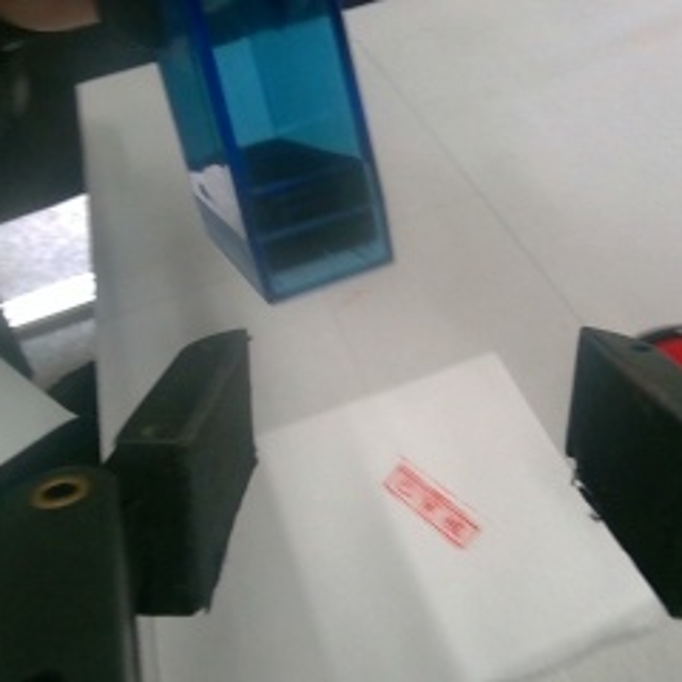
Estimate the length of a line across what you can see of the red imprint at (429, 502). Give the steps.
True span ≈ 3.6 cm
Edge pixels: (392, 471), (473, 538)
Span in the image = √((473 − 392)² + (538 − 471)²) = 105 px
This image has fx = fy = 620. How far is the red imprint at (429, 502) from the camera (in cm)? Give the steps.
Distance from the camera = focal length × true span / span in the image = 620 × 3.6 / 105 = 21.3 cm
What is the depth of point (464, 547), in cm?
20.0
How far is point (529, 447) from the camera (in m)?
0.219
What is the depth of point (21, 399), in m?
0.305
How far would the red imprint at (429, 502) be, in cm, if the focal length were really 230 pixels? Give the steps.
Distance from the camera = focal length × true span / span in the image = 230 × 3.6 / 105 = 7.9 cm
